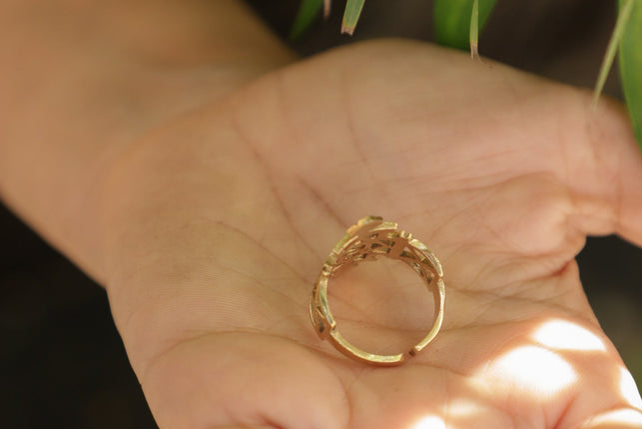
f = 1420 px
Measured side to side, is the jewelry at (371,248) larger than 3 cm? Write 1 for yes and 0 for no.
0
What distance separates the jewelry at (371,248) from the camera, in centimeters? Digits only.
21.3
